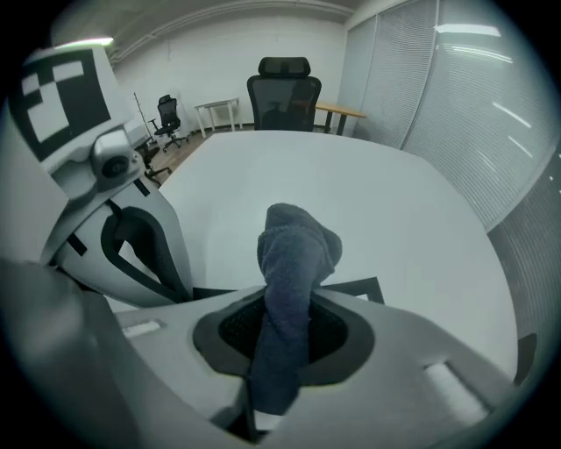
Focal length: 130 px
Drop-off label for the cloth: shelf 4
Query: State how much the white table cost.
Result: I can't tell the table's price from the photo.
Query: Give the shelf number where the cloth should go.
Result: Shelf 4
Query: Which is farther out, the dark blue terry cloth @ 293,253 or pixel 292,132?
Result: pixel 292,132
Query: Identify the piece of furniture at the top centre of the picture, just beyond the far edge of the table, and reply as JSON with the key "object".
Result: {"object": "black office chair"}
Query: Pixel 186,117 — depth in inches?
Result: 94.8
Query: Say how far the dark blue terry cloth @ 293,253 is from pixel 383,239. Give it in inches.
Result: 5.8
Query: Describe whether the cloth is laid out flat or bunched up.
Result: The cloth is bunched up.
